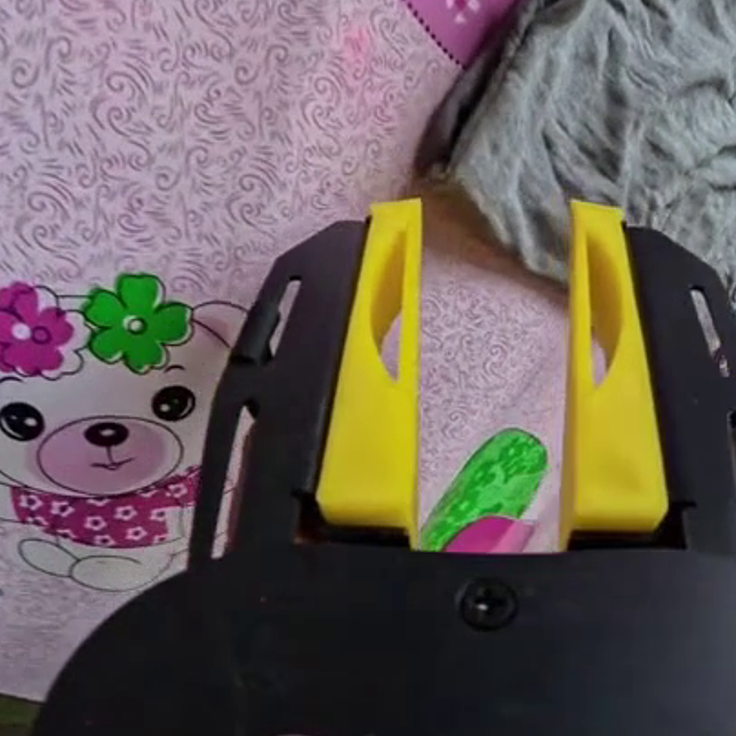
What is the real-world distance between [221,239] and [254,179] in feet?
0.09

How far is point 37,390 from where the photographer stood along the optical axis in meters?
0.20

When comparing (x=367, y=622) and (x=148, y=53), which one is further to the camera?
(x=148, y=53)

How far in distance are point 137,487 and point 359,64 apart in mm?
222

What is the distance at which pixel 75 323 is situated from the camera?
0.19m

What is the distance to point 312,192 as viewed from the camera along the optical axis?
0.21 meters

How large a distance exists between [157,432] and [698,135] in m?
0.45

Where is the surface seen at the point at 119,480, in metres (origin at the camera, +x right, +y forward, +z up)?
(-0.119, 0.239, -0.058)

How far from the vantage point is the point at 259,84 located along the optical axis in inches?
6.86

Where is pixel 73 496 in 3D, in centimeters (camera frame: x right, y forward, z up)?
(-13.9, 22.9, -6.7)

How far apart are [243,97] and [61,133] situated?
0.226ft

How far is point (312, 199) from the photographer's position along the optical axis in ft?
0.70

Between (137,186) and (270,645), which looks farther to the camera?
(137,186)

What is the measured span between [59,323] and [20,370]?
2.7 centimetres

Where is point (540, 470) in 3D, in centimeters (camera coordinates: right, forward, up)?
(16.2, 48.7, -10.6)

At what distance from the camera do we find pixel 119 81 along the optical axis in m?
0.15

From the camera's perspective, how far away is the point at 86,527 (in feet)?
0.79

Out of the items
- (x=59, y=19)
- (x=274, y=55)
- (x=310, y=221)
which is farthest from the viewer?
(x=310, y=221)

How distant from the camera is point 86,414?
21.3cm

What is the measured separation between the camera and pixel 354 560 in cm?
6.2

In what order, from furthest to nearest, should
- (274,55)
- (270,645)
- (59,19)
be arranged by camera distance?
(274,55)
(59,19)
(270,645)

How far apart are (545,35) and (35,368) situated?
10.85 inches
